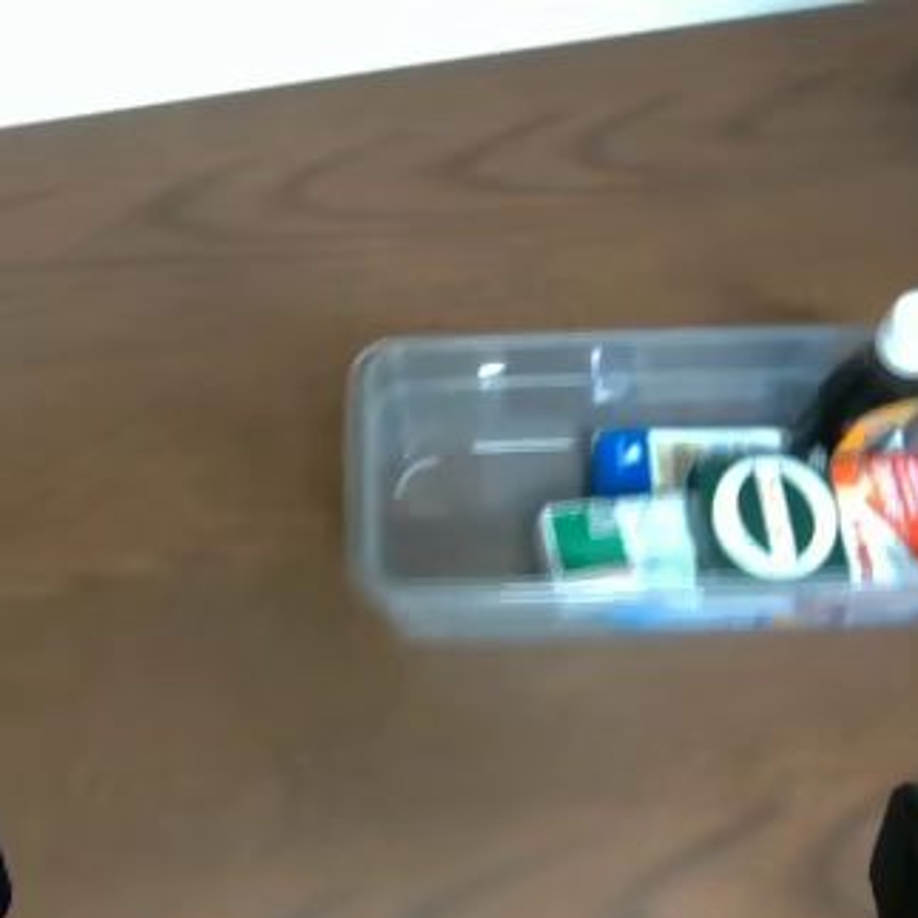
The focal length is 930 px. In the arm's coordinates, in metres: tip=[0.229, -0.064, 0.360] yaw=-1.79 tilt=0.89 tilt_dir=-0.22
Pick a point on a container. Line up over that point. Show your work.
Container: at (476, 410)
Where the gripper would land: (410, 915)
Offset right in the image ≈ 0.031 m
Offset up in the image ≈ 0.251 m
Image right, in the arm's axes = (cos(yaw), sin(yaw)) = (cos(-1.79), sin(-1.79)) = (-0.217, -0.976)
Image up, in the arm's axes = (-sin(yaw), cos(yaw)) = (0.976, -0.217)
Move = offset right × image right + offset up × image up = 0.031 × (-0.217, -0.976) + 0.251 × (0.976, -0.217) = (0.238, -0.085) m
New position = tip + move = (0.229, -0.064) + (0.238, -0.085) = (0.467, -0.149) m
Length of the move = √(0.238² + (-0.085)²) = 0.253 m
Lined up before the move (within 0.02 m)? 0.253 ≥ 0.02, so no
